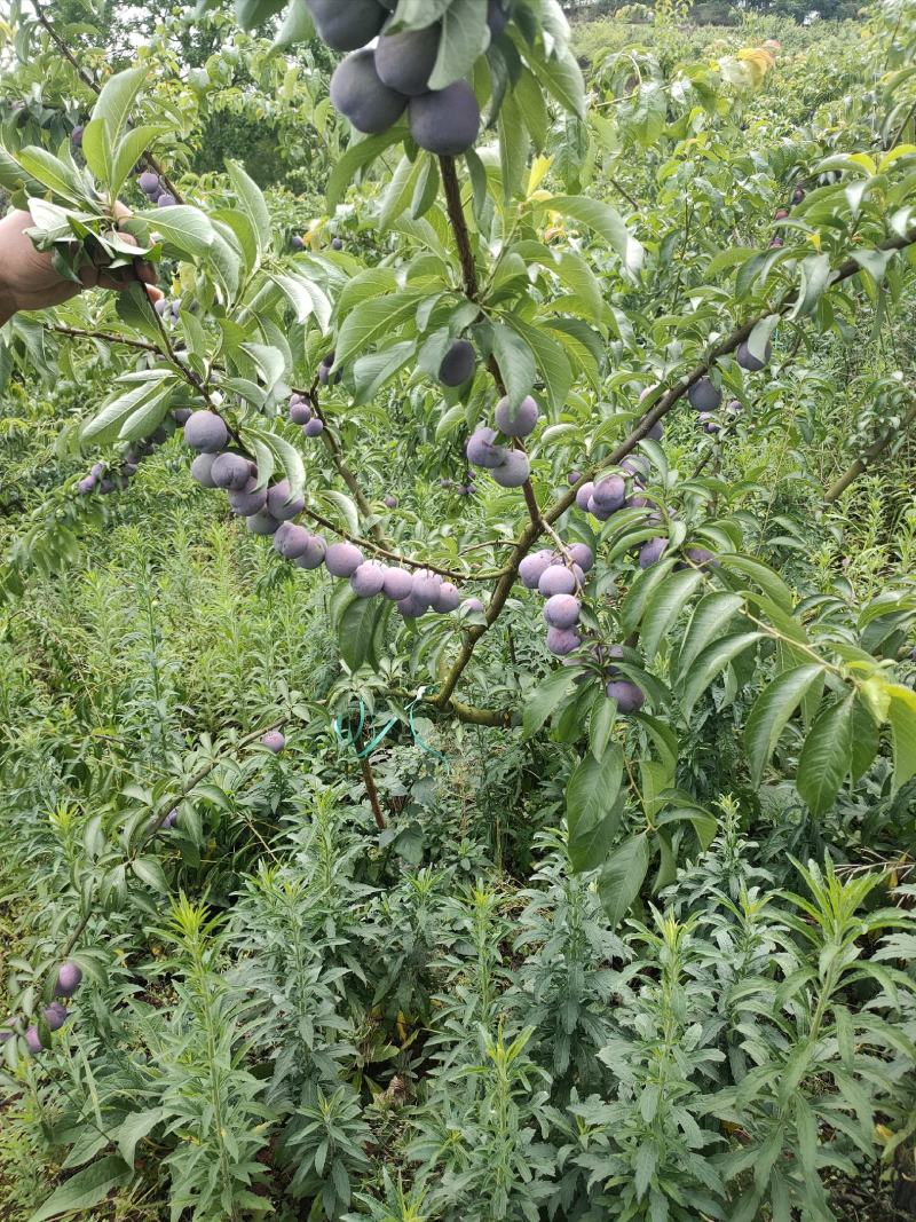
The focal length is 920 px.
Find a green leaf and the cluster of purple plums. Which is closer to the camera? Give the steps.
Green leaf: at (593, 807), depth ≈ 80.0 cm
Cluster of purple plums: at (297, 536), depth ≈ 95.0 cm
Depths: 80.0 < 95.0
Answer: green leaf
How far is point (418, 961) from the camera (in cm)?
134.3
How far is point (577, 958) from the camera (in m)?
1.141
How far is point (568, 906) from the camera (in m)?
1.151
